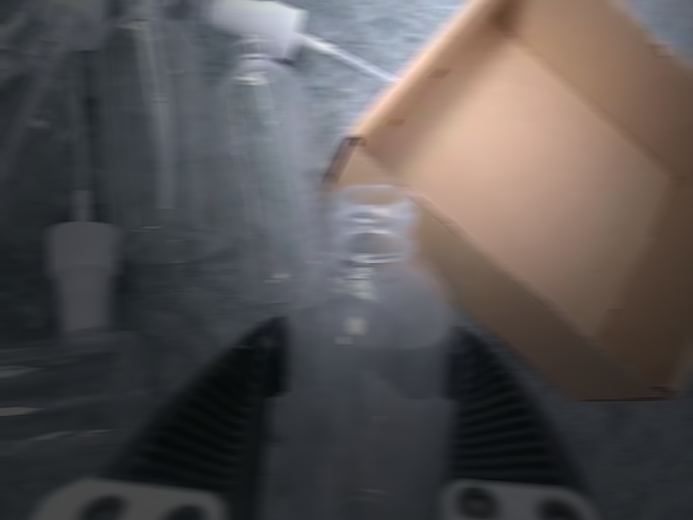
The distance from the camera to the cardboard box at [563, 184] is 0.27 m.
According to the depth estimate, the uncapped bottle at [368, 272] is 0.13 m from the camera.
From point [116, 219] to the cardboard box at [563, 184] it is 0.22 m.
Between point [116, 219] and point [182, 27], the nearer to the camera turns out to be point [116, 219].
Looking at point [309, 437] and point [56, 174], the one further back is point [56, 174].
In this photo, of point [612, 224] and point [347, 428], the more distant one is point [612, 224].
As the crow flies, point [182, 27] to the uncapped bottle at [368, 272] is 0.18 m.
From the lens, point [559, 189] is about 0.27 m away.
